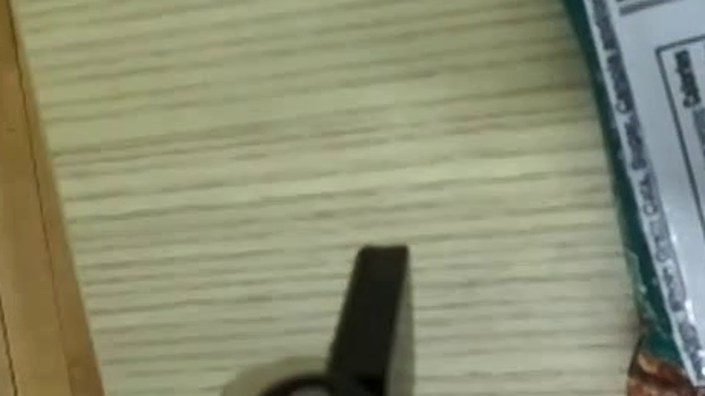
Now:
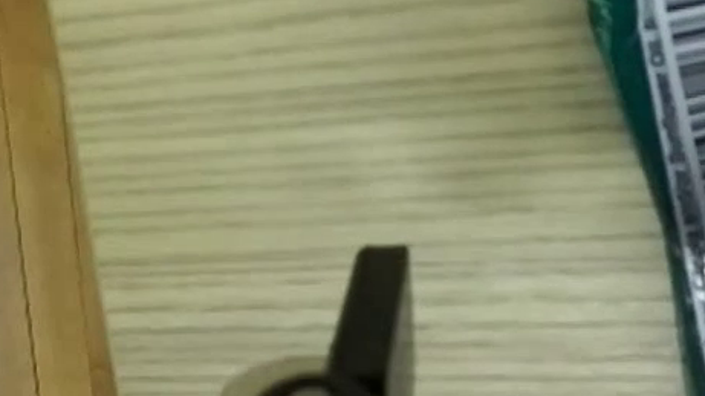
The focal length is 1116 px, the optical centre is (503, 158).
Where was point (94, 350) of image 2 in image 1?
[72, 350]
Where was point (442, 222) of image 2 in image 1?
[380, 86]
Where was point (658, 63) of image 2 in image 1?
out of view
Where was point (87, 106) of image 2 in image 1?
out of view
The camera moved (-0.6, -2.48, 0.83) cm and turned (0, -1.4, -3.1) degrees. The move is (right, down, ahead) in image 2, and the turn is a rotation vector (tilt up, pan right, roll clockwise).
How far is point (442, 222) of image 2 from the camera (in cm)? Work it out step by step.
Same point in image 1: (380, 86)
Lens distortion: small
Corrected for the turn = (380, 86) rotated by (0, 1.4, 3.1) degrees = (412, 80)
Disparity in y = 80 − 222 = -142 px
Pixels from centre = 80 − 158 = -78 px
Depth = (focal length × move down − pixels from centre × move ahead) / disparity = (1116 × (-2.48) − (-78) × 0.83) / (-142) = (-2767.68 − (-64.74)) / (-142) = -2702.94 / (-142) = 19.0 cm
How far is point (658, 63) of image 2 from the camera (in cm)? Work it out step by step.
Same point in image 1: out of view, so can't triangulate
Estimated depth ≈ 15.4 cm
